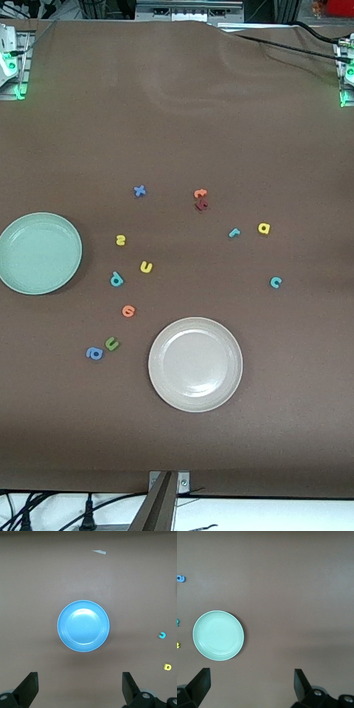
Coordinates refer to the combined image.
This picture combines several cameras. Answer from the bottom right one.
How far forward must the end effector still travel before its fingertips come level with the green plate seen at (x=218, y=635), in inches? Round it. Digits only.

16

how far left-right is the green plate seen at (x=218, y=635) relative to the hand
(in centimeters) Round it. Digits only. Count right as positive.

-17

